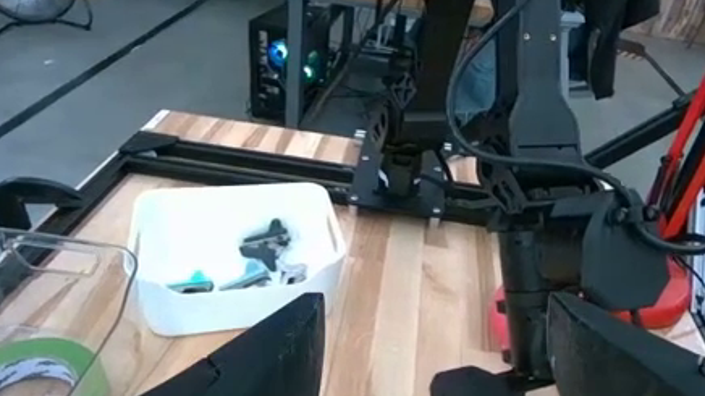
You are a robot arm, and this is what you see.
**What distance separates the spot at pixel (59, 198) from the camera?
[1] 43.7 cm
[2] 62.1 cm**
[2]

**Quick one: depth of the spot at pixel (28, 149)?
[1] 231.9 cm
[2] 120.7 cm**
[1]

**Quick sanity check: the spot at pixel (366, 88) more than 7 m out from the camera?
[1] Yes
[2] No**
[2]

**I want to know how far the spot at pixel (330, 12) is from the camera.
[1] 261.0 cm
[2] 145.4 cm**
[1]

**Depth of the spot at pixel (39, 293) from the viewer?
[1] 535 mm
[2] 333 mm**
[1]

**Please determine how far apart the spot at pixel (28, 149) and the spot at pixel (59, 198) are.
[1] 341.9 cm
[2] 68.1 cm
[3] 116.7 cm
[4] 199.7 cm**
[4]

